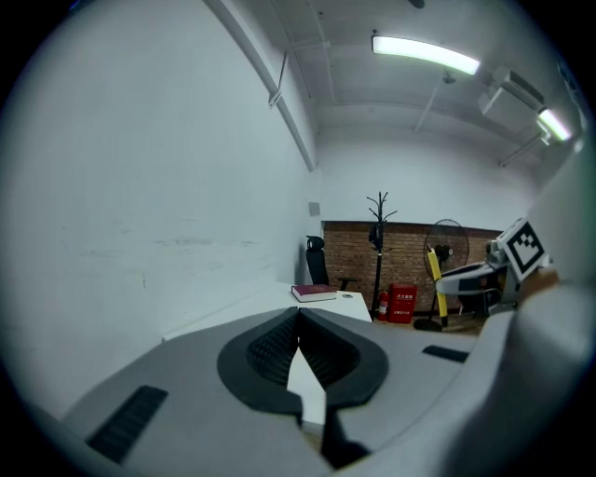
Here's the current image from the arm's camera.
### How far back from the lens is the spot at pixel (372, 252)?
2.05 m, roughly.

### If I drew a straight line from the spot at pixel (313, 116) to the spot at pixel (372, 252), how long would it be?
They're about 2.38 m apart.

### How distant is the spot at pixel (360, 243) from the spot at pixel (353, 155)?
The distance is about 1.46 m.

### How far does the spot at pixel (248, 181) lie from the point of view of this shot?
The depth is 0.68 m.

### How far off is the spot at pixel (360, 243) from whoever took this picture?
About 2.10 m from the camera.

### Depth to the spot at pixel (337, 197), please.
Approximately 2.07 m.

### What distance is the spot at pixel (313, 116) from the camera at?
Roughly 1.85 m.

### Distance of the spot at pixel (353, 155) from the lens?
Its depth is about 2.04 m.

